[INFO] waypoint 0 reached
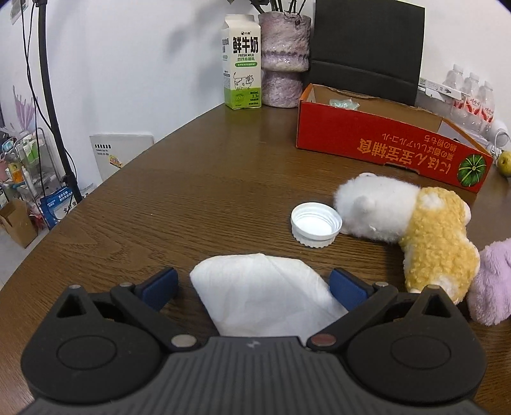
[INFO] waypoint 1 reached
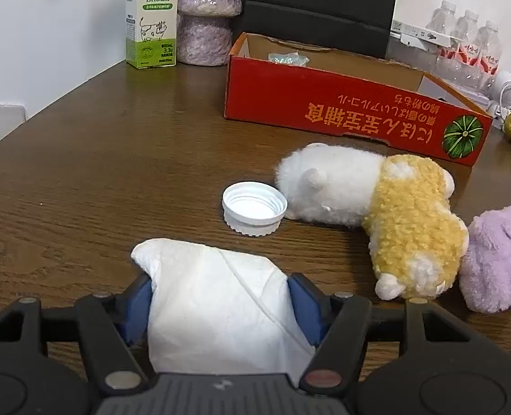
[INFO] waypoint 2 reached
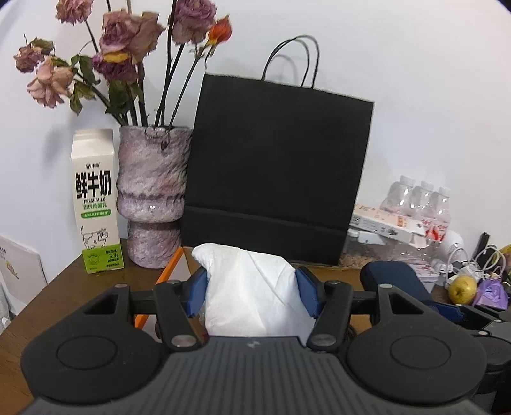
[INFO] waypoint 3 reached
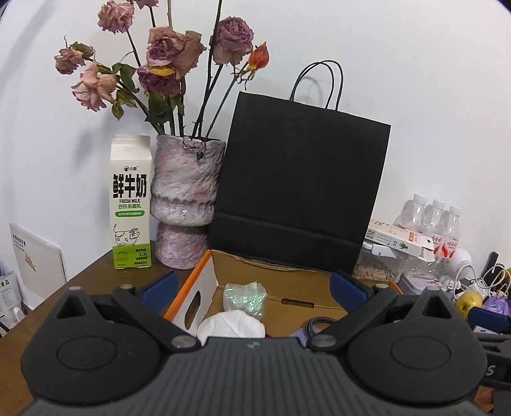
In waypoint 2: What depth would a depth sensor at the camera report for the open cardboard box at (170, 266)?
About 29 cm.
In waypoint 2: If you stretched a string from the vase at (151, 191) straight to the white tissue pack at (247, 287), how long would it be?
I'd say 26 cm.
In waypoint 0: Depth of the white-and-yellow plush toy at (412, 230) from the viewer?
Estimated at 14 cm.
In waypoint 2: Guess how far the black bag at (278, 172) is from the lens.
It's about 33 cm away.
